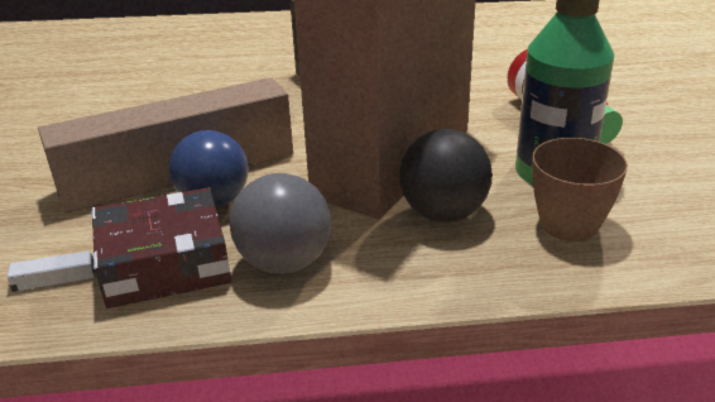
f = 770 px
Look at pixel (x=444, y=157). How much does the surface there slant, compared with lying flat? Approx. 37 deg
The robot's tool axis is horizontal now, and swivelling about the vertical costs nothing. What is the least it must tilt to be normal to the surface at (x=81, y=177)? Approx. 0 deg
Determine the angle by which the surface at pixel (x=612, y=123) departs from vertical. Approx. 0 deg
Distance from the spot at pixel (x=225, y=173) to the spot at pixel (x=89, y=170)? Approx. 4.1 inches
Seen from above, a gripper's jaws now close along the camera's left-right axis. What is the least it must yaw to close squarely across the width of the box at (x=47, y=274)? Approx. 77 deg
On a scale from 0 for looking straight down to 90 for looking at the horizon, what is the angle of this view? Approx. 57 deg
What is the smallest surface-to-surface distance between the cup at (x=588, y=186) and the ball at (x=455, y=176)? Approx. 1.1 inches
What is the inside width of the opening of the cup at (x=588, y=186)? Approx. 2.4 inches
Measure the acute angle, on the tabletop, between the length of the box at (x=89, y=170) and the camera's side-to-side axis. Approx. 26 deg
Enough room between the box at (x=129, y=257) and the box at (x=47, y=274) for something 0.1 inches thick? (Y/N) Y
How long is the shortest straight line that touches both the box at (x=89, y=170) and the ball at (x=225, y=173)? Approx. 0.3 inches
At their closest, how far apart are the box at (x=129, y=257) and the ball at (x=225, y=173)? Approx. 0.2 inches
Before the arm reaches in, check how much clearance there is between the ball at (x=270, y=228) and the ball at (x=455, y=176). Approx. 2.4 inches
